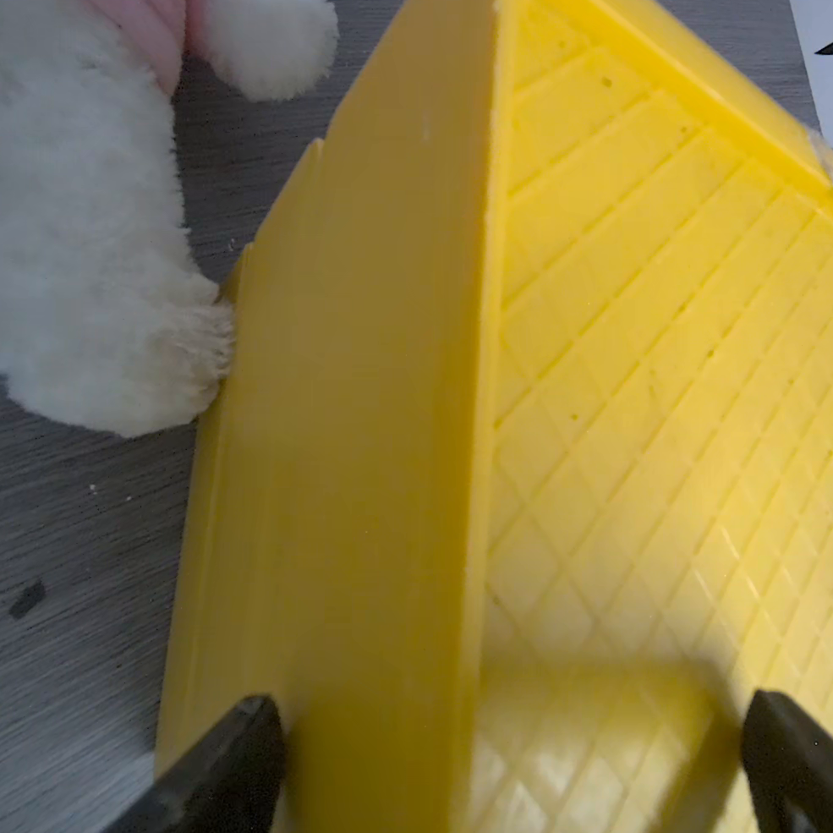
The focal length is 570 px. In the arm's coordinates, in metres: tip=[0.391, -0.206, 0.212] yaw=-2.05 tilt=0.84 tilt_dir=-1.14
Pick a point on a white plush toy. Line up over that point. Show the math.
White plush toy: at (10, 34)
Spot straight below the gripper: (503, 728)
Error right in the picture ≈ -0.091 m
Error up in the picture ≈ 0.159 m
Picture right, in the arm's axes = (cos(yaw), sin(yaw)) = (cos(-2.05), sin(-2.05)) = (-0.461, -0.887)
Picture up, in the arm's axes = (-sin(yaw), cos(yaw)) = (0.887, -0.461)
Move = error right × picture right + error up × picture up = -0.091 × (-0.461, -0.887) + 0.159 × (0.887, -0.461) = (0.183, 0.007) m
New position = tip + move = (0.391, -0.206) + (0.183, 0.007) = (0.574, -0.199) m
Length of the move = √(0.183² + 0.007²) = 0.183 m
Lined up to begin with (within 0.02 m)? 0.183 ≥ 0.02, so no
